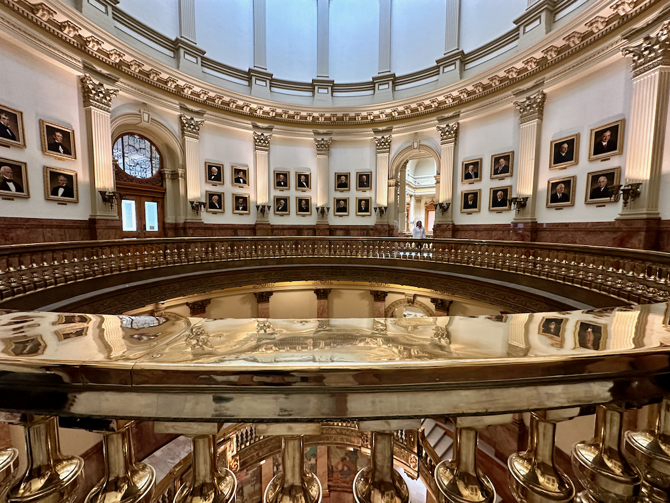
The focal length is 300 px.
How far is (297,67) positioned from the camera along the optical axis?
15680mm

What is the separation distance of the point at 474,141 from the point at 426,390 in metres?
14.1

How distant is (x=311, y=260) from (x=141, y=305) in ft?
16.9

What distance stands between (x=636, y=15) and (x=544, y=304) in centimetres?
830

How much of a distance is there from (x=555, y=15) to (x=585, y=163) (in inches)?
217

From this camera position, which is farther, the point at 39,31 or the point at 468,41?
the point at 468,41

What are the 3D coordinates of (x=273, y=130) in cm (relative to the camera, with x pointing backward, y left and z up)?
(-1481, 310, 605)

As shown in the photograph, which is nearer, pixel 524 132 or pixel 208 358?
pixel 208 358

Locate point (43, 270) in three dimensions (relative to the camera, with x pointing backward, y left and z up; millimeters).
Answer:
(-5031, 4965, -318)

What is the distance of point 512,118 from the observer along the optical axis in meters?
11.4

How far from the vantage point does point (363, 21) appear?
15398 mm

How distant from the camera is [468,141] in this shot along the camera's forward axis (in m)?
12.8

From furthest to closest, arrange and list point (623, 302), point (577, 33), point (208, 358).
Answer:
point (577, 33) > point (623, 302) > point (208, 358)

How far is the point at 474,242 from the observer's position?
8.41 metres

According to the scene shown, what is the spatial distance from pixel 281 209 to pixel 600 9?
13133mm

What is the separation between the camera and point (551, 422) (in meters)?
0.91

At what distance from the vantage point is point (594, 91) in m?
9.03

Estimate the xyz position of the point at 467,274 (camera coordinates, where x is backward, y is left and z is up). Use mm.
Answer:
(-8289, -3718, -634)

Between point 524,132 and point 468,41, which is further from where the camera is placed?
point 468,41

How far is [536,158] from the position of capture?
1060 cm

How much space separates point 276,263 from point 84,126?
303 inches

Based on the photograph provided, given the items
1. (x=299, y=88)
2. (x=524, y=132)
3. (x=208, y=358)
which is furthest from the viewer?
(x=299, y=88)

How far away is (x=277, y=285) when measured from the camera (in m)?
11.0
